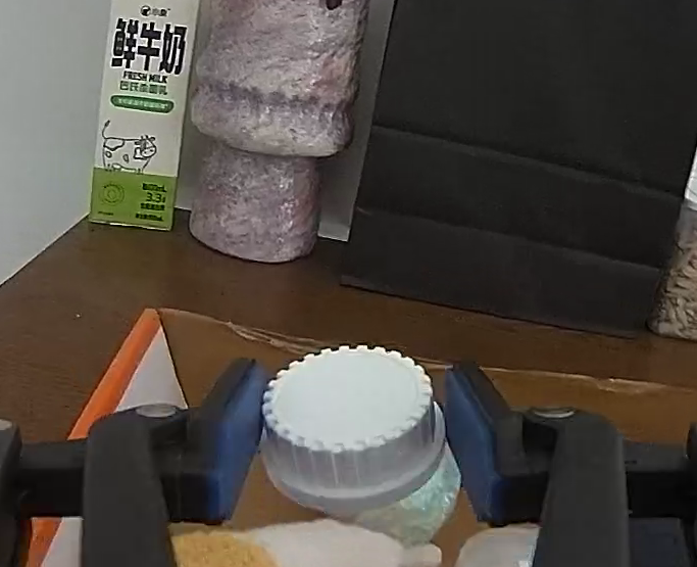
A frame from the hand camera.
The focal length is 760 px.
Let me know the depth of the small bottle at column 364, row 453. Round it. From where the picture was taken, the small bottle at column 364, row 453 is about 13 cm away.
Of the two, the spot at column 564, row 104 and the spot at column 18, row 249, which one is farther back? As for the spot at column 564, row 104 and the spot at column 18, row 249, the farther away is the spot at column 18, row 249.
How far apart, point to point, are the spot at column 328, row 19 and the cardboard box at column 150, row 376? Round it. The segment joining the spot at column 328, row 19 and the cardboard box at column 150, row 376 has a length of 33 cm.
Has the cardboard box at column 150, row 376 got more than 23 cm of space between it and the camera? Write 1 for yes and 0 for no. 1
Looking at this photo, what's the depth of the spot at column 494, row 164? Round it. The depth of the spot at column 494, row 164 is 58 cm.
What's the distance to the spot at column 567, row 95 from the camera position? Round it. From where the picture was taken, the spot at column 567, row 95 is about 56 cm away.
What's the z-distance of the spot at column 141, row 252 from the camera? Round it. The spot at column 141, row 252 is at a depth of 61 cm.
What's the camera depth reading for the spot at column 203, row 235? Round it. The spot at column 203, row 235 sits 64 cm from the camera.
